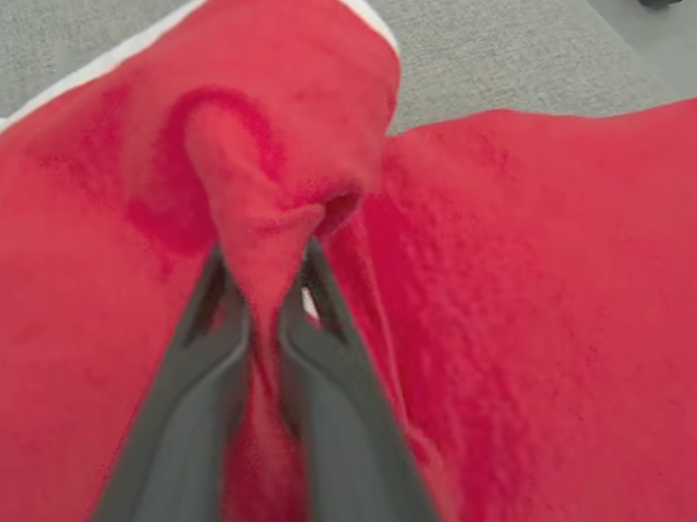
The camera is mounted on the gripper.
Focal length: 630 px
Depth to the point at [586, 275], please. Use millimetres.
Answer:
Approximately 220 millimetres
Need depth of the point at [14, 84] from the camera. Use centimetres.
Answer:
Approximately 22.1 centimetres
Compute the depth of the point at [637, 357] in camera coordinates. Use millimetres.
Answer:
Approximately 214 millimetres
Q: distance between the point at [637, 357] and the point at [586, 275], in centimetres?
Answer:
Approximately 2.8 centimetres
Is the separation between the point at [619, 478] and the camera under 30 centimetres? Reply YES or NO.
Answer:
YES
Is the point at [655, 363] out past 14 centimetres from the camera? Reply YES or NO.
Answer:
YES
